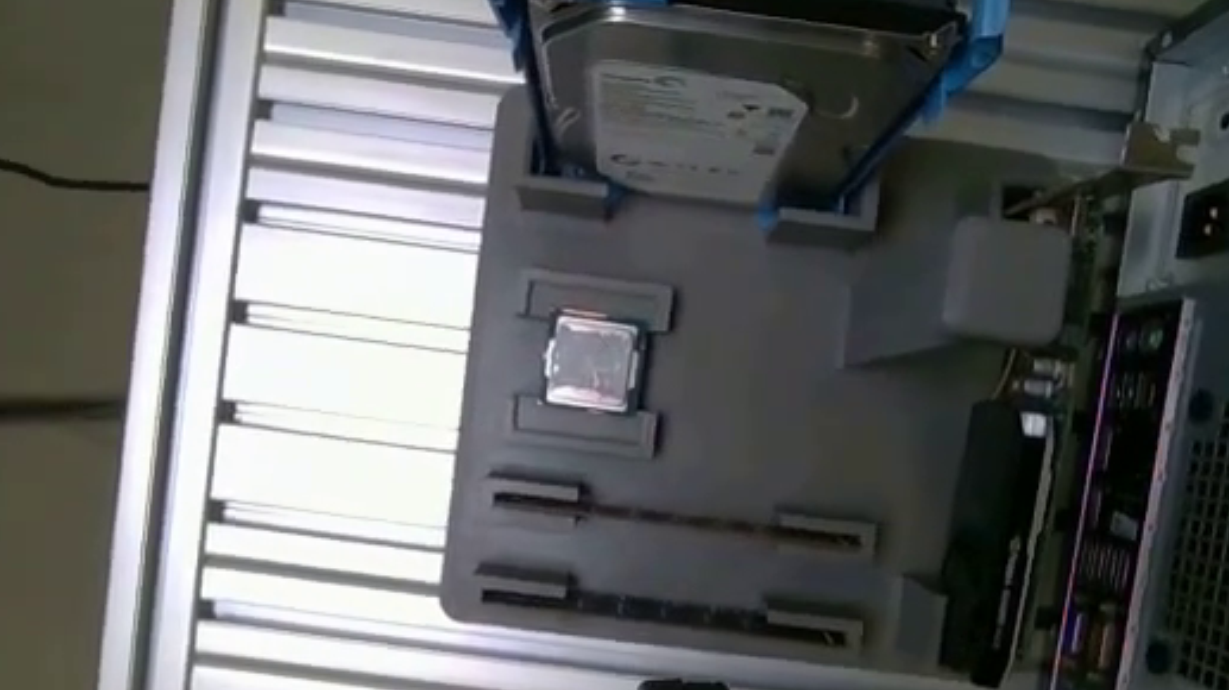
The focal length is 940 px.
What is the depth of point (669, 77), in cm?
24.2
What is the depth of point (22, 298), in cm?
115.1
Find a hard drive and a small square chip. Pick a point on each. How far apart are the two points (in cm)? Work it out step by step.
Hard drive: at (723, 74), depth ≈ 23.6 cm
Small square chip: at (593, 362), depth ≈ 34.7 cm
Difference in the image plane ≈ 7.1 cm
Depth difference = 34.7 - 23.6 = 11.1 cm
Distance = sqrt(difference in the image plane^2 + depth difference^2) = sqrt(7.1^2 + 11.1^2) = 13.2 cm
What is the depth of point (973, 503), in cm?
32.1
